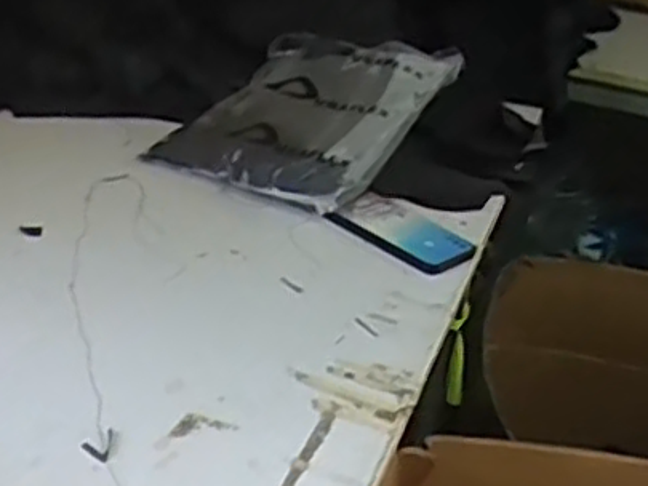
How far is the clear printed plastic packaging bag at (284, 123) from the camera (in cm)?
112.4
